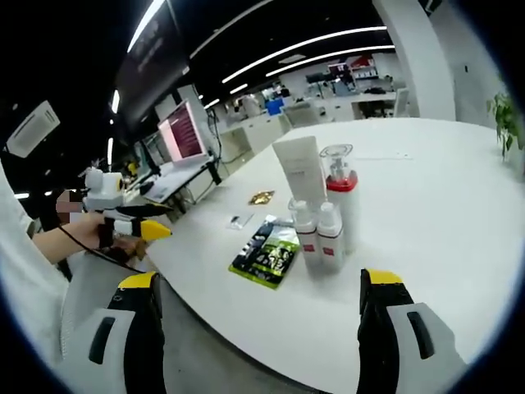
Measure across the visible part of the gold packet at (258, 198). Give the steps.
True size ≈ 6.4 cm
Endpoints: (251, 199), (272, 197)
Size in the image = √((272 - 251)² + (199 - 197)²) = 21 px
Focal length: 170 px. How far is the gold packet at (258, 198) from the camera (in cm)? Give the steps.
Depth = focal length · true size / size in the image = 170 · 6.4 / 21 = 51.8 cm
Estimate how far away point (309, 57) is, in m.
4.095
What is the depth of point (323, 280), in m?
0.228
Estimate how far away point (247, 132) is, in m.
2.951
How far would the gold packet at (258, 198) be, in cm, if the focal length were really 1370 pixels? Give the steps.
Depth = focal length · true size / size in the image = 1370 · 6.4 / 21 = 417.5 cm
